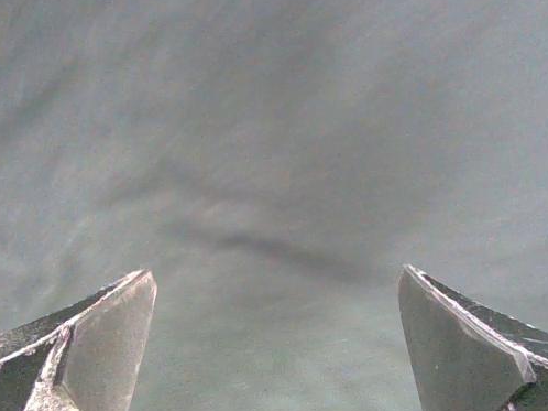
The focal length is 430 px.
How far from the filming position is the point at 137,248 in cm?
23.4

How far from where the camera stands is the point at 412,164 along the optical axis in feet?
0.85

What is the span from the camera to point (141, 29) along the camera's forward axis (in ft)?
0.66

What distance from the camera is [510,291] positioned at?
0.31 m

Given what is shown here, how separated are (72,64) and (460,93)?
20.7 centimetres

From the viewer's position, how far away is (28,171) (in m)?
0.21

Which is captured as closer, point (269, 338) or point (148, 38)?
point (148, 38)

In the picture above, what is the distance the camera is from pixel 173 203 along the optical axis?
9.10 inches

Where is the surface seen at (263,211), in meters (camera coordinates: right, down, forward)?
(-0.006, 0.003, 0.245)

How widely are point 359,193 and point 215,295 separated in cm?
10.5

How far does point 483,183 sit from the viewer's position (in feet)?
0.90

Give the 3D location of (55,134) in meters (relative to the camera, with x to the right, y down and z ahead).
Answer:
(-0.104, -0.034, 0.207)

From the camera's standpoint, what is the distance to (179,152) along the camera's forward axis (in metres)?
0.22

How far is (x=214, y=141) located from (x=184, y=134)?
1.5 centimetres

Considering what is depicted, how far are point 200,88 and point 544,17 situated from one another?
20.1 centimetres

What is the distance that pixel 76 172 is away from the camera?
0.704 ft

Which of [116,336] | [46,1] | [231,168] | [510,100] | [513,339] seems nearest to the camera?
[513,339]

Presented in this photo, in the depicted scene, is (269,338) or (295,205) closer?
(295,205)

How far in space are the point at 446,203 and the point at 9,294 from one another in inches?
10.17

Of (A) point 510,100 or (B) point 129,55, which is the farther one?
(A) point 510,100

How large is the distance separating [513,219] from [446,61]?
0.12 m

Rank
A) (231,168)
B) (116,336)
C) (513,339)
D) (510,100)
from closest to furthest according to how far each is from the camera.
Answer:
(513,339) < (116,336) < (231,168) < (510,100)

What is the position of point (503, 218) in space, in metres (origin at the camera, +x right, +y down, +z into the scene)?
(0.155, 0.009, 0.288)
